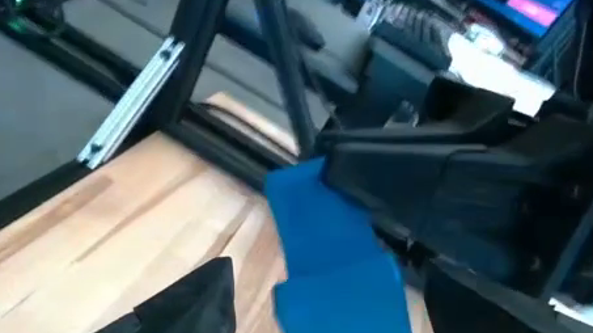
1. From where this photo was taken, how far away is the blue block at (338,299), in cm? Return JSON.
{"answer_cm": 10.9}
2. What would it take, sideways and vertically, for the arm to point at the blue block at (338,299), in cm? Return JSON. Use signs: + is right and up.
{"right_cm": 0.0, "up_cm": -0.5}
